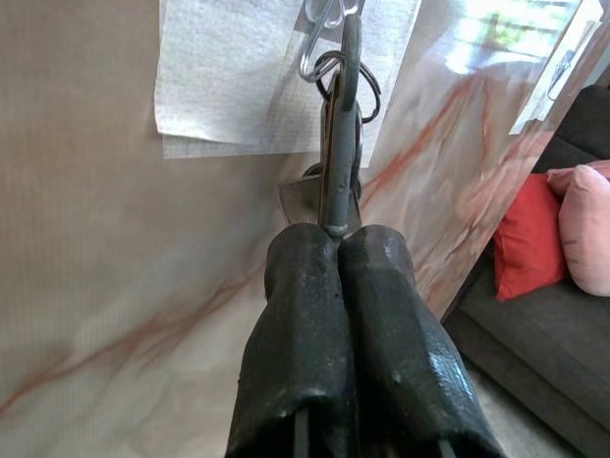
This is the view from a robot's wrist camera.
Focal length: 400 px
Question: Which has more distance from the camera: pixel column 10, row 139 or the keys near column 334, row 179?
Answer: the keys near column 334, row 179

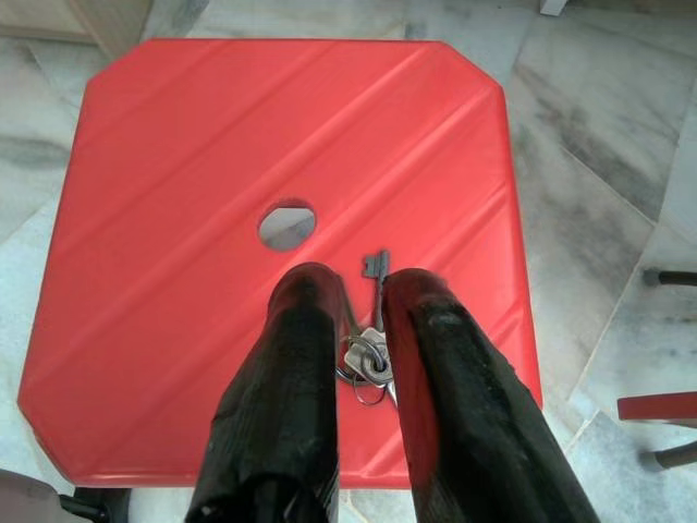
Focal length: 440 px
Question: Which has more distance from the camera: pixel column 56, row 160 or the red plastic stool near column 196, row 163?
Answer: pixel column 56, row 160

